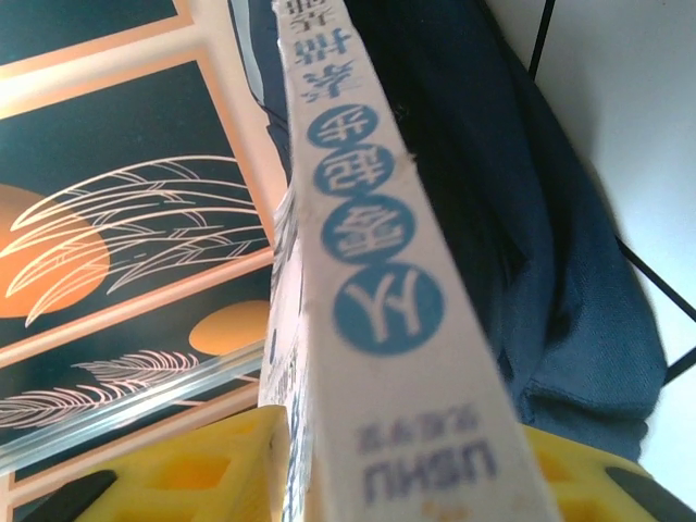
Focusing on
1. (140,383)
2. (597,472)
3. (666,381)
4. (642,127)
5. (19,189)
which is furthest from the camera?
(140,383)

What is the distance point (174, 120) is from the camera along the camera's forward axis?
0.47 m

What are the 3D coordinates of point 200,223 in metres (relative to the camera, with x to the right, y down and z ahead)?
(-0.203, -0.058, 0.591)

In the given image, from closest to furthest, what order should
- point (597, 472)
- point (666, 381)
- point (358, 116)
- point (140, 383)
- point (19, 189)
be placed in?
1. point (597, 472)
2. point (358, 116)
3. point (666, 381)
4. point (19, 189)
5. point (140, 383)

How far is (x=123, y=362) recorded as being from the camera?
2.485ft

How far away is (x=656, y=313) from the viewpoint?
0.14 meters

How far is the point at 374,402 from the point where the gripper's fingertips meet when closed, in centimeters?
4.0

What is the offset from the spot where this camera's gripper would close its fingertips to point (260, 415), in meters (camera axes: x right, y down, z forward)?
(-0.019, -0.006, -0.011)

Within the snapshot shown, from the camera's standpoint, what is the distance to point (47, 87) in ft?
1.31

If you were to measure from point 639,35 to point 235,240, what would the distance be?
22.94 inches

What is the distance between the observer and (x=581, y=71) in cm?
13.5

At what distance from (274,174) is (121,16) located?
24.0 centimetres

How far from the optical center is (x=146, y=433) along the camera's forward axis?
82.6 cm

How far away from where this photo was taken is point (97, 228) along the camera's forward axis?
535 millimetres

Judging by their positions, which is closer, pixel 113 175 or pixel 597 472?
pixel 597 472

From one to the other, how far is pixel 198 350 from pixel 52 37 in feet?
1.89

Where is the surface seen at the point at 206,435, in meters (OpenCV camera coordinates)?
(-0.024, 0.029, 0.074)

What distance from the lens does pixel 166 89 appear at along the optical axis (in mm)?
440

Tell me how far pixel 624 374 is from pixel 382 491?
142 millimetres

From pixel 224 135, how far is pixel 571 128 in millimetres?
432

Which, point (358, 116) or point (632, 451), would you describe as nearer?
point (358, 116)

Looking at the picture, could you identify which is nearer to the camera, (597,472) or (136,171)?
(597,472)

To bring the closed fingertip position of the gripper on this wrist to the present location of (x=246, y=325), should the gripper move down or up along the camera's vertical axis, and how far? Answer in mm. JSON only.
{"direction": "down", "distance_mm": 80}

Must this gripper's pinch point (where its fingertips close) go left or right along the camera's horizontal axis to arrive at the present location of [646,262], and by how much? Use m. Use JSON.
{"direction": "right", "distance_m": 0.095}

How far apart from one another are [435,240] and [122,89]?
1.512 ft

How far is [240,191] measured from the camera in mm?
576

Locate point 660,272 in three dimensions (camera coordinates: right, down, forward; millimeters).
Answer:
(100, 2, 135)
